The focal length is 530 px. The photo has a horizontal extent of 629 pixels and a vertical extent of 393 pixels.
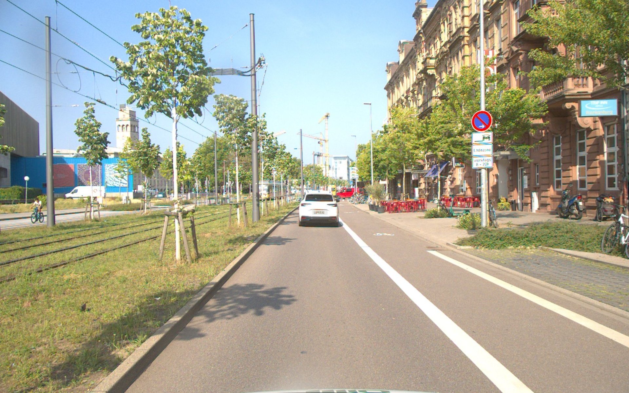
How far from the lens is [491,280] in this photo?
9451mm

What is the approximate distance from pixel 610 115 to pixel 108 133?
25773 mm

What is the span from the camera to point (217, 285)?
8.22 meters

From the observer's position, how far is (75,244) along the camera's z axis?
16933mm

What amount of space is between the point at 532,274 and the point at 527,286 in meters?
0.85

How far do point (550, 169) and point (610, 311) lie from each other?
69.5ft

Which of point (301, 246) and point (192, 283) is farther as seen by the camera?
point (301, 246)

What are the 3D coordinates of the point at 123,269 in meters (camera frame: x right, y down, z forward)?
(-3.97, 1.46, 10.71)

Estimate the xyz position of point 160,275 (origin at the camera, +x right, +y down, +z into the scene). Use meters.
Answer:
(-2.80, 1.38, 9.26)

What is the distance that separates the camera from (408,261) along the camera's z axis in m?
12.1

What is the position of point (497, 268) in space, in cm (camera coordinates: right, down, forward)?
(374, 151, 1113)

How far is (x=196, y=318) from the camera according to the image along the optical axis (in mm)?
6310

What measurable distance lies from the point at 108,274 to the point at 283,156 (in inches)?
1608

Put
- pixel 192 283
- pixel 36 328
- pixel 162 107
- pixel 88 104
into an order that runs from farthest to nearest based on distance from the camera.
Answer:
pixel 88 104
pixel 162 107
pixel 192 283
pixel 36 328

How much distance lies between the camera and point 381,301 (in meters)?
7.60

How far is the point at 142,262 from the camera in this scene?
11.6 metres

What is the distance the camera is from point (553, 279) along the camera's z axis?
9.39 meters

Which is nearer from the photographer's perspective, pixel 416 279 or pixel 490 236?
pixel 416 279

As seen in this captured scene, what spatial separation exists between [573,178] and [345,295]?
783 inches

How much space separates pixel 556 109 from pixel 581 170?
115 inches

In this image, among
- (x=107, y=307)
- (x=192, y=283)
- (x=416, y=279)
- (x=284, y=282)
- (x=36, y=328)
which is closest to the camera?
(x=36, y=328)

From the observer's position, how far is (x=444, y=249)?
48.8 feet

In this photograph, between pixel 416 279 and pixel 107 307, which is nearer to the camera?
pixel 107 307
